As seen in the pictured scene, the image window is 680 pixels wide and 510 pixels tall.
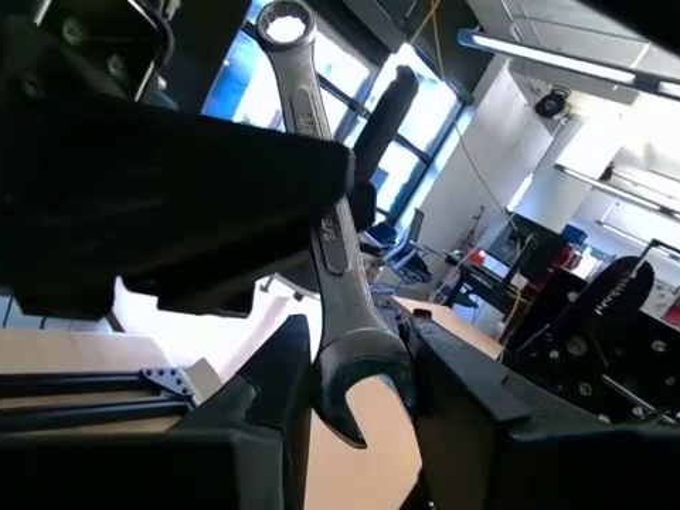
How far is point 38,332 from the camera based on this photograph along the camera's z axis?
62.1 centimetres

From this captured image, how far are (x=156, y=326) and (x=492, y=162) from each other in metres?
4.68

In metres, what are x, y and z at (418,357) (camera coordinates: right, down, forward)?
(0.015, 0.020, 0.089)

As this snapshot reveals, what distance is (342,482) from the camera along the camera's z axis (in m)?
0.69

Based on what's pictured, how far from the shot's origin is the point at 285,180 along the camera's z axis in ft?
0.31

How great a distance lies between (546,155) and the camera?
203.75 inches

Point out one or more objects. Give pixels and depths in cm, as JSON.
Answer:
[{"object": "silver wrench", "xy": [346, 295], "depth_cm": 9.5}]

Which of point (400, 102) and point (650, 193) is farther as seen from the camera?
point (650, 193)

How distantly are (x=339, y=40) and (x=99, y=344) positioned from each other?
150.06 inches

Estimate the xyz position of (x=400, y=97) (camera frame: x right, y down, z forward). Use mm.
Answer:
(251, -665, 1947)

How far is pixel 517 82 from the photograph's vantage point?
4829 mm

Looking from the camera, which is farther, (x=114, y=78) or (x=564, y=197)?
(x=564, y=197)

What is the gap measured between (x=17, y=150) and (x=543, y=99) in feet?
18.55

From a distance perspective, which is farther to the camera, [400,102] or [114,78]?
[400,102]

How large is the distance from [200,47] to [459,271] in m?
2.45

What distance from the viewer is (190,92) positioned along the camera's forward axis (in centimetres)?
312.2

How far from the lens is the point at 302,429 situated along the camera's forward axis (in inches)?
3.14

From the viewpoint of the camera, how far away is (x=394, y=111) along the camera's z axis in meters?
1.96
